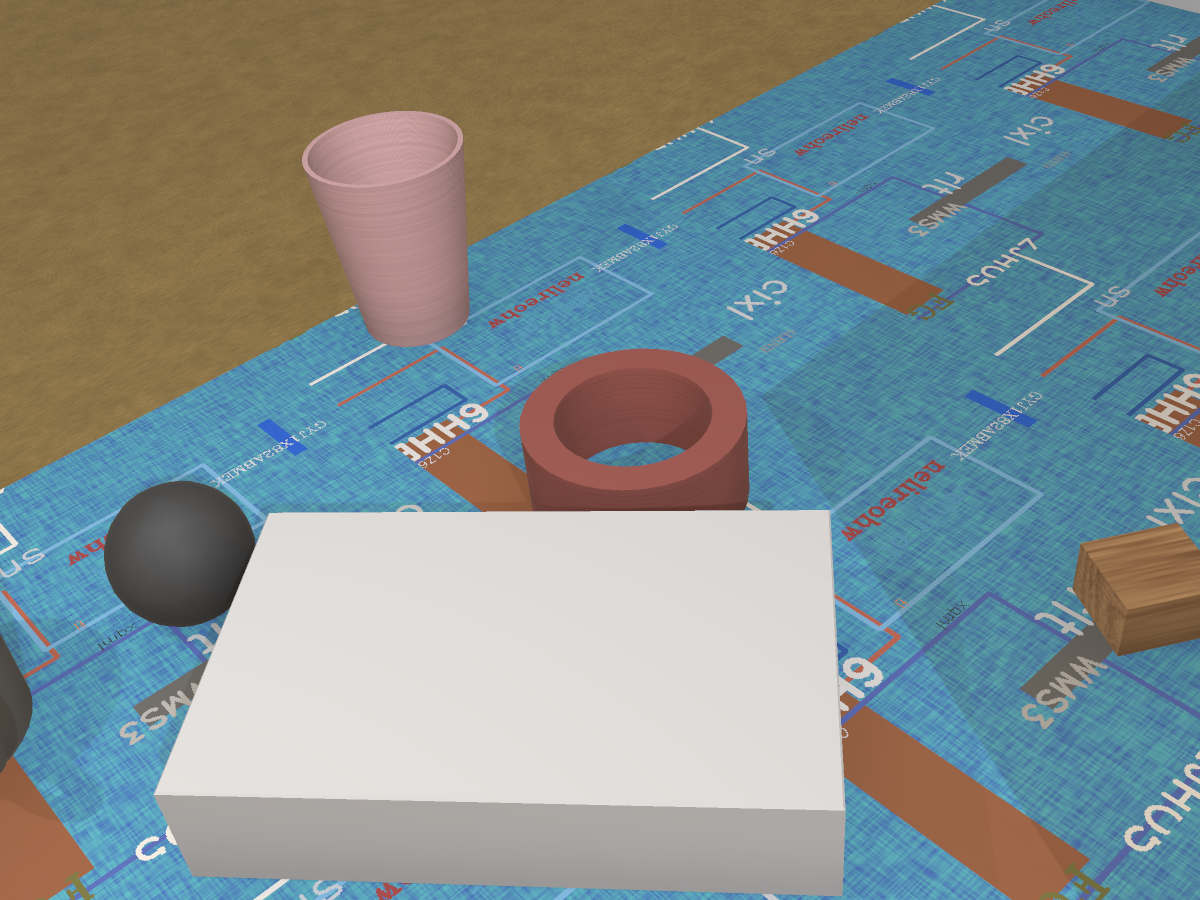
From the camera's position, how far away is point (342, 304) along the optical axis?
255.0 centimetres

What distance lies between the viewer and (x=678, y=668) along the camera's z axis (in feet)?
1.73

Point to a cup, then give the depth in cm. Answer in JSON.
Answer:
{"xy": [397, 221], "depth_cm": 74.2}

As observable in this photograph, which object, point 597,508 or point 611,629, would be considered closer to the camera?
point 611,629

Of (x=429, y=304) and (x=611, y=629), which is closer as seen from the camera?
(x=611, y=629)

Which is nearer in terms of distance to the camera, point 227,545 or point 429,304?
point 227,545

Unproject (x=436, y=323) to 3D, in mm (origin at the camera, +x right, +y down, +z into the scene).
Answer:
(-94, -73, 798)

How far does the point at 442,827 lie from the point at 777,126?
62.8 centimetres

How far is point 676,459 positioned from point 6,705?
30.8 centimetres

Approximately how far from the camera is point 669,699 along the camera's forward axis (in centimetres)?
51.5

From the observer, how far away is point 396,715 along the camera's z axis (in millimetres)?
521

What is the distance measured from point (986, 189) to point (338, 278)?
6.224 ft

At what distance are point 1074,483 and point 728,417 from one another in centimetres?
17.1

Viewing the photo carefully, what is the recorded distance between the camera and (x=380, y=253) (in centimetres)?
75.7

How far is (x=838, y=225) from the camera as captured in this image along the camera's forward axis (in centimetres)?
86.7

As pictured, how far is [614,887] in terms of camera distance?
1.688 feet

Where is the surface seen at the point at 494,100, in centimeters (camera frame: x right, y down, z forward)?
(-24.2, -80.0, 316.4)

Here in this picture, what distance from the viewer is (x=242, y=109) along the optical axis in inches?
127.97
